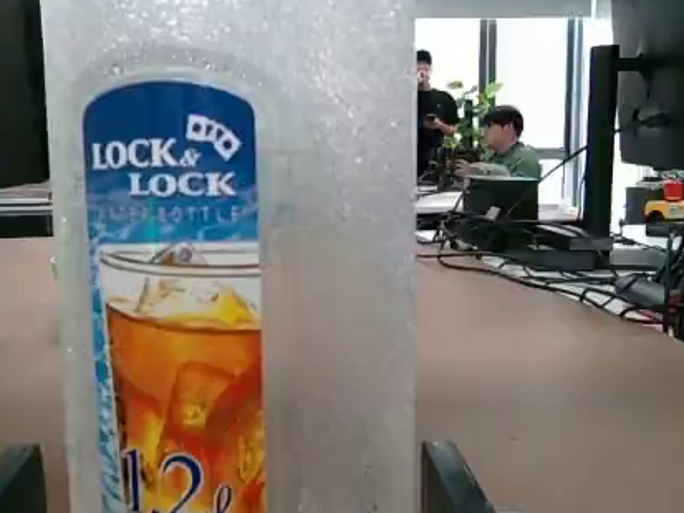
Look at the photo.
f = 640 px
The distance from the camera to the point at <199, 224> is 11.9 centimeters.
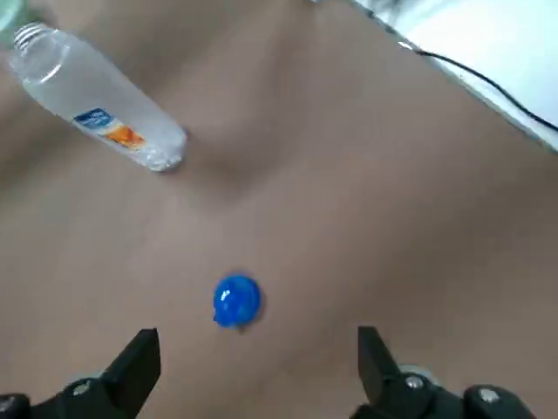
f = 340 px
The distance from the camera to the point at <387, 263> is 42.2 centimeters.
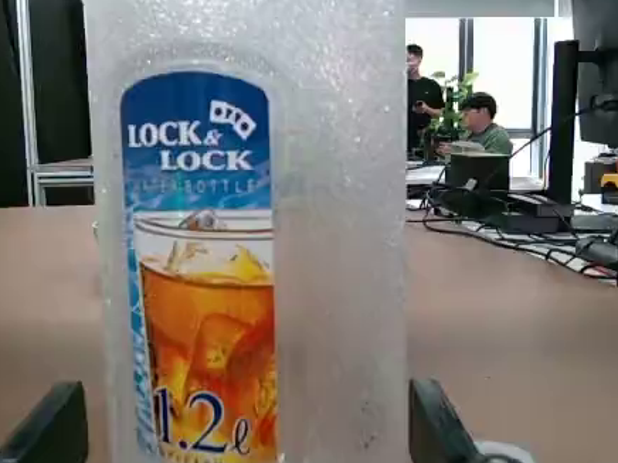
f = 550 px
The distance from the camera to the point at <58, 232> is 95.4 centimeters.
